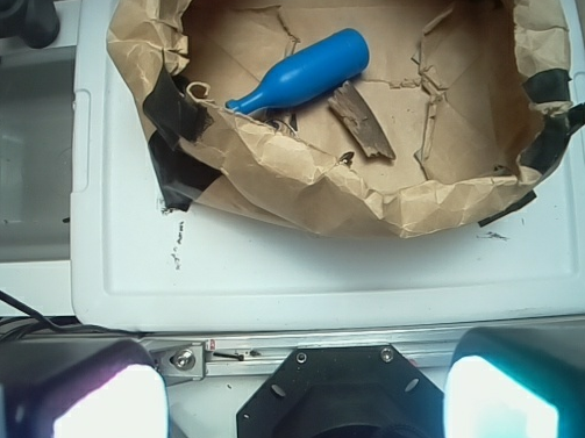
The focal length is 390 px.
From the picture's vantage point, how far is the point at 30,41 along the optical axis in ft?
0.99

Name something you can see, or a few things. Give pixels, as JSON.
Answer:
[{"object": "black hexagonal mount", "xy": [336, 419]}, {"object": "bin", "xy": [325, 187]}]

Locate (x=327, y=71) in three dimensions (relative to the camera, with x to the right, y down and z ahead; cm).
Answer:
(2.5, -10.6, 27.7)

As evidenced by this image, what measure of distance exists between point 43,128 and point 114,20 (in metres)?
0.14

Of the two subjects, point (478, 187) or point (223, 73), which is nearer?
point (478, 187)

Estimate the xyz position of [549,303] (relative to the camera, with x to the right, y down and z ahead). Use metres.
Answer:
(0.193, 0.064, 0.276)

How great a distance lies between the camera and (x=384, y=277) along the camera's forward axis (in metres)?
0.28

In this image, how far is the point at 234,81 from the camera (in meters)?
0.30

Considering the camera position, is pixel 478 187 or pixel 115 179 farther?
pixel 115 179

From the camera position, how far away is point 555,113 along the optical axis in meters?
0.18

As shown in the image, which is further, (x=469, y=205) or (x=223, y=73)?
(x=223, y=73)

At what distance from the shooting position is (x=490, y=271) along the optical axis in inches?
11.06

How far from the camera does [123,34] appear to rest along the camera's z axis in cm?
21.2

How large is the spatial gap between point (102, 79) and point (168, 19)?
0.12m

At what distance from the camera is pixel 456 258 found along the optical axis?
28.3 cm

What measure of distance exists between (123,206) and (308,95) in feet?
0.53

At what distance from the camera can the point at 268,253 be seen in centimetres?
28.6

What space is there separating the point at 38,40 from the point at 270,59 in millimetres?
193
